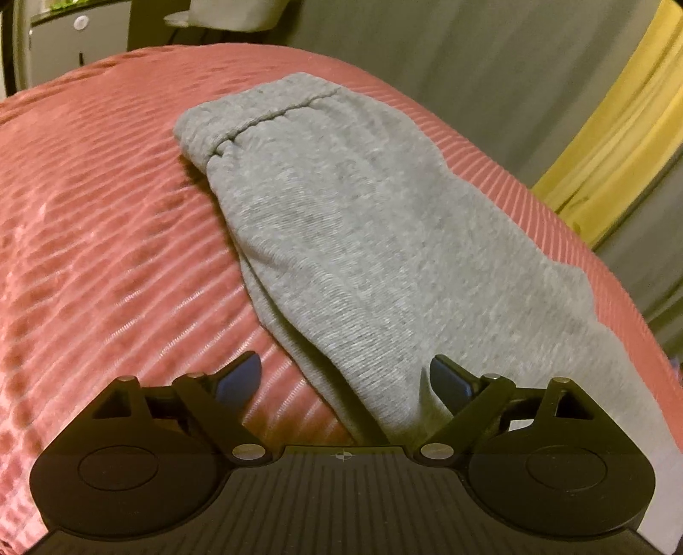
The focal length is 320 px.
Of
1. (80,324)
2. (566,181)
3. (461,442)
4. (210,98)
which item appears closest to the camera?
(461,442)

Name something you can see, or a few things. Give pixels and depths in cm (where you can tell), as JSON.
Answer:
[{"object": "white cabinet", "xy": [77, 47]}, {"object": "pink ribbed bedspread", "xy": [106, 222], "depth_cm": 14.8}]

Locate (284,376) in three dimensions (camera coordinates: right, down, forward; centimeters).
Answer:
(-2.7, 4.4, 14.1)

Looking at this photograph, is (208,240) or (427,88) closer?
(208,240)

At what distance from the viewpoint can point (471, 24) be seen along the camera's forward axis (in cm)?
72.6

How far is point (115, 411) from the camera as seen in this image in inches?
2.74

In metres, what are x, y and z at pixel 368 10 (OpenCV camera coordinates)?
(0.092, -1.031, 0.872)

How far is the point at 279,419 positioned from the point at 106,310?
100 millimetres

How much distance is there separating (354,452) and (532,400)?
58 mm

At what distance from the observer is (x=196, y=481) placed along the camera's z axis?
0.05 metres

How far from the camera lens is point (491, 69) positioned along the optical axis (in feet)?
2.61

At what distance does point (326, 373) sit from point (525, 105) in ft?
3.61

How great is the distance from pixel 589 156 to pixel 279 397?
1.17 m

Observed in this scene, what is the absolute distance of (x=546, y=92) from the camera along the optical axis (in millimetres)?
733

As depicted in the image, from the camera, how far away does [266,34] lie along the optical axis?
1161 mm

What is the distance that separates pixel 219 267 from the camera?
0.527ft

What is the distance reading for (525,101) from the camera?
0.80 meters

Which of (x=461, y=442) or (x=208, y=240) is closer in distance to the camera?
(x=461, y=442)
